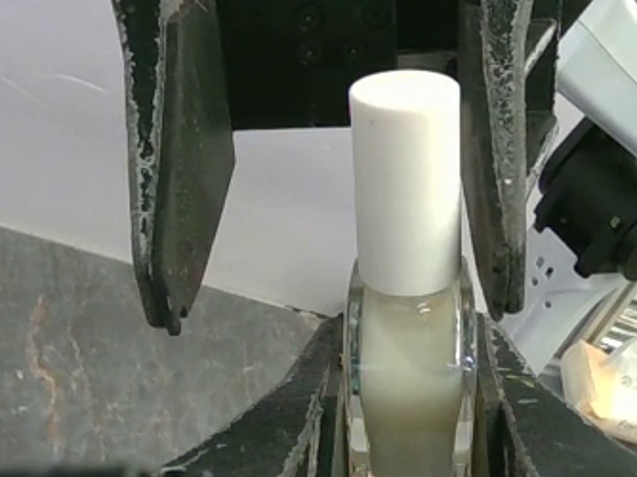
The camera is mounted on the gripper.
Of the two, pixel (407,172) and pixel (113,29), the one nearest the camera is pixel (407,172).
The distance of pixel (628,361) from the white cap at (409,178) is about 86 centimeters.
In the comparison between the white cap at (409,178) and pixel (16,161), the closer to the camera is the white cap at (409,178).
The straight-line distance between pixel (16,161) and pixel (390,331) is 81 centimeters.
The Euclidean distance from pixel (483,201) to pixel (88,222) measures 82 centimeters.
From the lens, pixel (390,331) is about 11 centimeters away.
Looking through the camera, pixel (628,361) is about 86 centimeters away.
